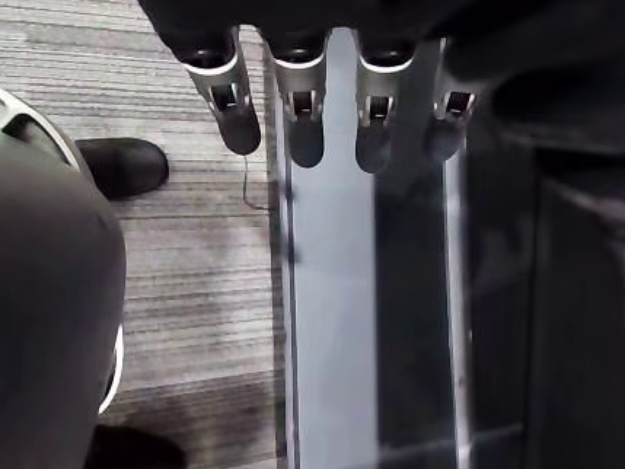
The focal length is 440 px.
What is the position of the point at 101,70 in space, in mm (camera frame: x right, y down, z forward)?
(-245, -190, 565)

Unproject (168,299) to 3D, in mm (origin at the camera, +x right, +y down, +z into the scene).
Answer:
(-182, 84, 580)

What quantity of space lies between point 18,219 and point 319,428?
0.42m

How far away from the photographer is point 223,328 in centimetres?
59.6

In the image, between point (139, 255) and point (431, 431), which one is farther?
point (139, 255)

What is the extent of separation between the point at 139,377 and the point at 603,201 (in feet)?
1.95

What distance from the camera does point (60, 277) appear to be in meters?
0.14

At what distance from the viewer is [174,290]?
582 mm

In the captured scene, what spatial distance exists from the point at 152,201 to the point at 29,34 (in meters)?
0.22

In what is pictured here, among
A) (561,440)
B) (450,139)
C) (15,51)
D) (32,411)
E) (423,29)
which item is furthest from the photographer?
(15,51)

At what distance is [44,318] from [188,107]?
50.4 centimetres

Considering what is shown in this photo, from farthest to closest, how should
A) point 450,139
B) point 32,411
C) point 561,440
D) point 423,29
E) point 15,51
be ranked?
point 15,51
point 561,440
point 450,139
point 32,411
point 423,29

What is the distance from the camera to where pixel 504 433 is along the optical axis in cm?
53.2

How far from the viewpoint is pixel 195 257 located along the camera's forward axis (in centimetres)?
58.9

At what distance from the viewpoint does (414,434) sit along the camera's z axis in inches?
19.72

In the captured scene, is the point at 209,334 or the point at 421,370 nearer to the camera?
the point at 421,370

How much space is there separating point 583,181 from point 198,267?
554mm

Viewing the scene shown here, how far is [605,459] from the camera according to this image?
421 millimetres

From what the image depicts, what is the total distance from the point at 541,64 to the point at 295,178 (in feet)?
1.38

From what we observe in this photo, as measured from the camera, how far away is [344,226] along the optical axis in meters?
0.49

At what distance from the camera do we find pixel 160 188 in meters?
0.58

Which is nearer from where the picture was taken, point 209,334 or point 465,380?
point 465,380

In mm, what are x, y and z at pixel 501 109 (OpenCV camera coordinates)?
(33, -22, 76)
